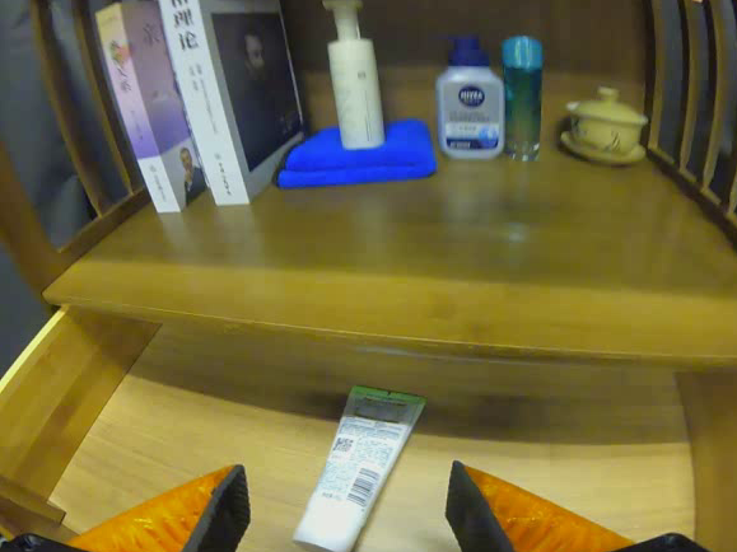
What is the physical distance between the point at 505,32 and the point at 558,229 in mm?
287

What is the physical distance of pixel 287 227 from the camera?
29.5cm

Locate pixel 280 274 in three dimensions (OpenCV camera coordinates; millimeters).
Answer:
(-53, -2, 247)

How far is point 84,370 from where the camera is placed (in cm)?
28.9

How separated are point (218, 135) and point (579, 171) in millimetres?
318

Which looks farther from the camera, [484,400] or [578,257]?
[484,400]

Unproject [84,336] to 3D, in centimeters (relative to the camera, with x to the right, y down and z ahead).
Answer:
(-24.0, 5.3, 29.1)

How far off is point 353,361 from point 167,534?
0.262m

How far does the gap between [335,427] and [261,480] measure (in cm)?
7.0

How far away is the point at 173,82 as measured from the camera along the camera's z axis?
1.003 feet

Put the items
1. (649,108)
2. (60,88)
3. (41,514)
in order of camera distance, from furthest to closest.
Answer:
(649,108) → (60,88) → (41,514)

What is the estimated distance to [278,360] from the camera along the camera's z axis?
34.7 cm

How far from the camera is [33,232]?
25.3 centimetres

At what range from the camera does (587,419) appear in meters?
0.256

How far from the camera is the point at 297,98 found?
1.351ft

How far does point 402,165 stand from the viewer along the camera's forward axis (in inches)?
13.45

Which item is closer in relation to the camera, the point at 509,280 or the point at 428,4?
the point at 509,280

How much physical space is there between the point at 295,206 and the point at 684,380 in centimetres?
35.0

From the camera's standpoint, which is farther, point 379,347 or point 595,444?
point 595,444

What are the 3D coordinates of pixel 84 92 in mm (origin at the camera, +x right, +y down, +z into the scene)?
(-256, -203, 281)

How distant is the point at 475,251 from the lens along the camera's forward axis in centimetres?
24.6

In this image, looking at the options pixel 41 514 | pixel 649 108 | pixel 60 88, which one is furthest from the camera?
pixel 649 108

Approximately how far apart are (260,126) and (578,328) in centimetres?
31.3
